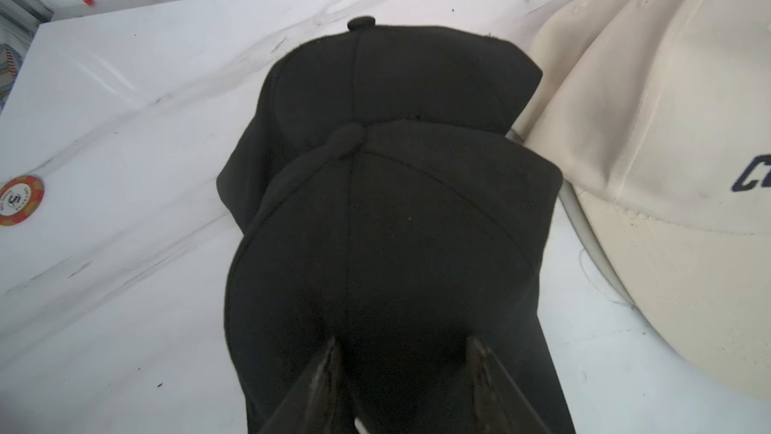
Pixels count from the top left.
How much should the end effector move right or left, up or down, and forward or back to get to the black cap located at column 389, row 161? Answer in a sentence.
The displacement from the fingertips to the black cap located at column 389, row 161 in the end-effector frame is 0.6 centimetres left, 5.1 centimetres up and 3.2 centimetres forward.
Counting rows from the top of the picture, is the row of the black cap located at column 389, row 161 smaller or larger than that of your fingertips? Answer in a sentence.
The row number is smaller for the black cap located at column 389, row 161.
